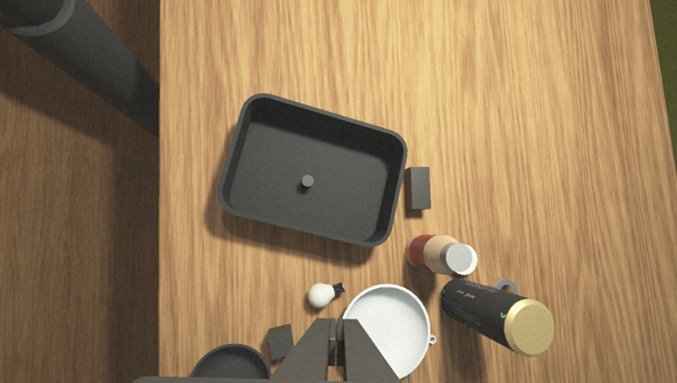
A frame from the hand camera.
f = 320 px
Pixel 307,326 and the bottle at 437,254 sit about 18.1 centimeters from each other.
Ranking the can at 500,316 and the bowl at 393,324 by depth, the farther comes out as the bowl.
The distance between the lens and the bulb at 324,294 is 37.5 centimeters.
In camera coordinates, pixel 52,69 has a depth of 57.1 centimeters.
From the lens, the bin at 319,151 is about 41.7 centimeters away.
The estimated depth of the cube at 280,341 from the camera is 36.2 centimeters.
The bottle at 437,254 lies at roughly 34.9 centimeters from the camera.
